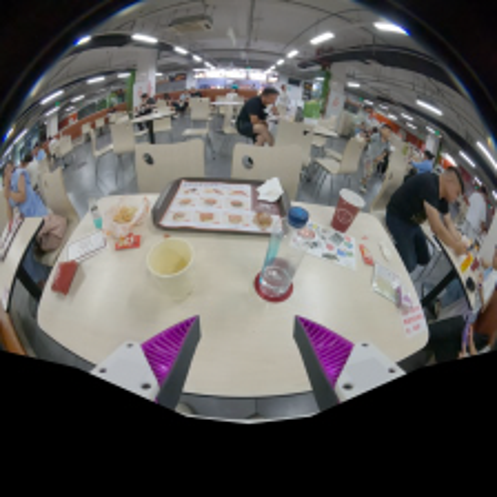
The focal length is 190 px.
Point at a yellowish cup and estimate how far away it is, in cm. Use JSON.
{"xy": [169, 262], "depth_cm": 38.3}
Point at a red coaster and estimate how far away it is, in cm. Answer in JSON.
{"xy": [282, 298], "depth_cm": 41.1}
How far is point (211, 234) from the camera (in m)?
0.522
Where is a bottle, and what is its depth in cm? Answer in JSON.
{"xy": [287, 249], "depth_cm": 28.7}
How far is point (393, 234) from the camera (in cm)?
113.3
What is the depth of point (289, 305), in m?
0.401
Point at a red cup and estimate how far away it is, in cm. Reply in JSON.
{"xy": [349, 205], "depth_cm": 51.6}
